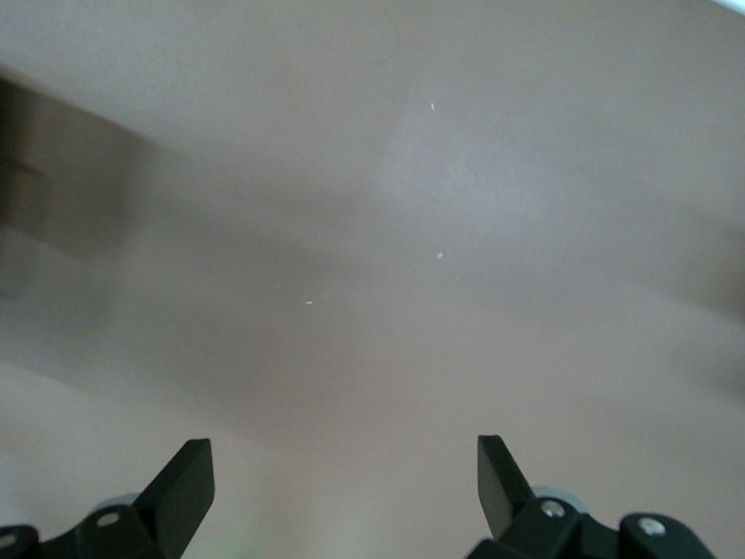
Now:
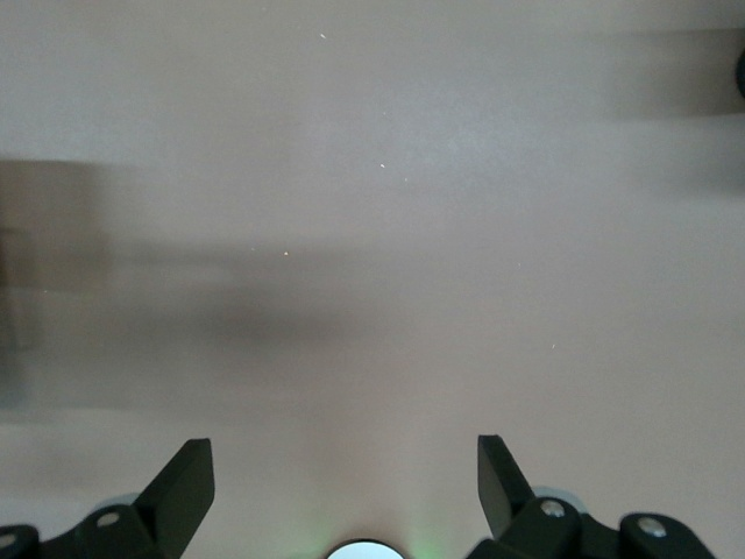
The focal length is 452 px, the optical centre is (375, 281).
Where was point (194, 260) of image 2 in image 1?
[214, 273]
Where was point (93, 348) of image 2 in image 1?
[74, 319]
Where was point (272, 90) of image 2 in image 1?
[360, 138]
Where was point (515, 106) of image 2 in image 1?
[589, 249]
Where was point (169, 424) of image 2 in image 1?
[124, 420]
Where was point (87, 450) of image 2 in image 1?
[28, 415]
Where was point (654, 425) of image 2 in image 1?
out of view
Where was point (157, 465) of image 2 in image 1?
[96, 454]
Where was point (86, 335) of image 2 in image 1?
[71, 304]
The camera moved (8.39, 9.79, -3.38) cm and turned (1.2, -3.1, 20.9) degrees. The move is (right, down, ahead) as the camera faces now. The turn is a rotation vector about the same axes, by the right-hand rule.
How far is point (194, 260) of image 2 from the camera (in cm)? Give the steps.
Match in image 1: (214, 273)
Lens distortion: small
Without the rotation = (214, 273) rotated by (-1.2, 3.1, -20.9) degrees = (250, 335)
Disparity in y = 335 - 260 = 75 px
Pixels from centre = 335 - 281 = 54 px
Depth = (focal length × move down - pixels from centre × move ahead) / disparity = (452 × 9.79 - 54 × (-3.38)) / 75 = (4425.08 - (-182.52)) / 75 = 4607.6 / 75 = 61.4 cm
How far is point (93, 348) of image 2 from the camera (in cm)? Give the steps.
Match in image 1: (74, 319)
Lens distortion: small
Without the rotation = (74, 319) rotated by (-1.2, 3.1, -20.9) degrees = (140, 425)
Disparity in y = 425 - 348 = 77 px
Pixels from centre = 425 - 281 = 144 px
Depth = (focal length × move down - pixels from centre × move ahead) / disparity = (452 × 9.79 - 144 × (-3.38)) / 77 = (4425.08 - (-486.72)) / 77 = 4911.8 / 77 = 63.8 cm
